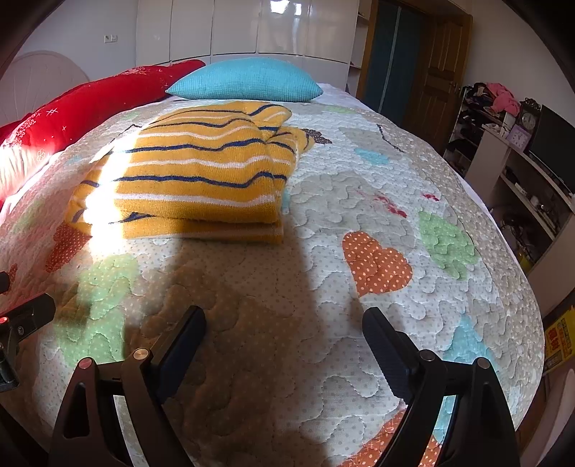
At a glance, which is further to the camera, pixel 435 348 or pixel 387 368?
pixel 435 348

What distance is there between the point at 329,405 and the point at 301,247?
0.349 feet

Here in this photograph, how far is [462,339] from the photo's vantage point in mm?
110

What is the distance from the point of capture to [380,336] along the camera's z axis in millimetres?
89

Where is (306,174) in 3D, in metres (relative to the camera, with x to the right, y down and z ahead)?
(0.025, -0.080, 0.234)

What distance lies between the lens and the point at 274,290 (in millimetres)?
133

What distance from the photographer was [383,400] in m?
0.090

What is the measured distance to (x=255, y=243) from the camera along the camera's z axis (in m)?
0.159

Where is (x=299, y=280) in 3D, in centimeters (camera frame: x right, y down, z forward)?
(1.0, 2.1, 14.0)

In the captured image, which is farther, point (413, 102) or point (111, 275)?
point (413, 102)

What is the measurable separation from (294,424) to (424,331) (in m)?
0.100

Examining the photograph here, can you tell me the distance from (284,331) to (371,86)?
333.9 cm

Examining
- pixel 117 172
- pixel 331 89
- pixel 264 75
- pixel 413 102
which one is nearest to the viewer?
pixel 117 172

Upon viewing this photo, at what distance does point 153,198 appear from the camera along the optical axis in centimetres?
13.4

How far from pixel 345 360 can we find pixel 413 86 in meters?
3.511

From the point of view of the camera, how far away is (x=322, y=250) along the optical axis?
158 mm

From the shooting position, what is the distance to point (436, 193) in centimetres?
24.0
